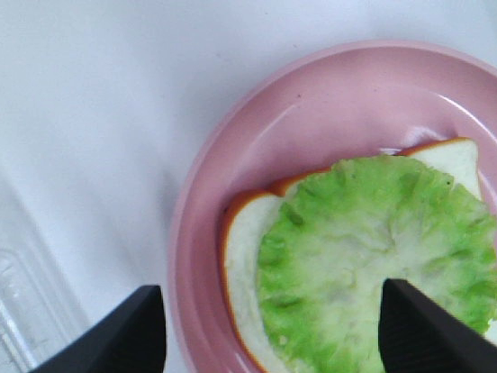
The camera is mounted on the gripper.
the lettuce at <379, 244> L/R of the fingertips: right
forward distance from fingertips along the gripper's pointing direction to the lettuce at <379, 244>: 8.0 centimetres
